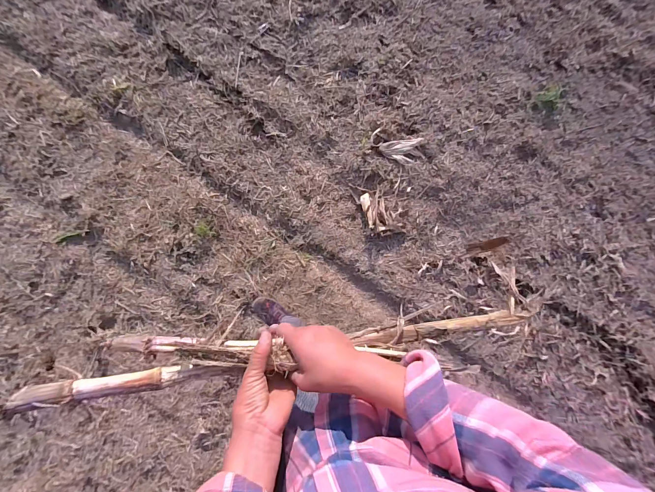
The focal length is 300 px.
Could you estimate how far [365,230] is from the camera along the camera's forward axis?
1195 millimetres

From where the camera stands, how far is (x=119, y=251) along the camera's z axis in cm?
114.1

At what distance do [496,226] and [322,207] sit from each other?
68.9 centimetres

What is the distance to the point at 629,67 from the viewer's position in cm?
108.1

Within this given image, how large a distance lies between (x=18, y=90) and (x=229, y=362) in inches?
55.49

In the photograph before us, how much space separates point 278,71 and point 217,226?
25.98 inches

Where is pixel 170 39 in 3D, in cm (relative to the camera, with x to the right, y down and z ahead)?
(-59.8, -78.8, 115.4)

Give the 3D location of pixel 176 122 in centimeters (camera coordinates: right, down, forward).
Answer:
(-59.0, -48.2, 117.8)

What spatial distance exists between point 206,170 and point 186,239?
281 millimetres

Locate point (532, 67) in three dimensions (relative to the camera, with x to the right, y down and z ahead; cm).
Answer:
(77.7, -67.8, 114.5)

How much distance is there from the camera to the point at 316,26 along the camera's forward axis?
1.181m

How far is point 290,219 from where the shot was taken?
120.7 cm

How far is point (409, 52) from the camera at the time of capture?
1166 mm

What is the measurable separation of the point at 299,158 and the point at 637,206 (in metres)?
1.257

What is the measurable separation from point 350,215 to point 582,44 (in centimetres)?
104.7

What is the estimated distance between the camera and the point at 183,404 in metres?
1.080

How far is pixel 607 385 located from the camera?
105.2 centimetres

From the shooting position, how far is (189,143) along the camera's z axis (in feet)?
3.886
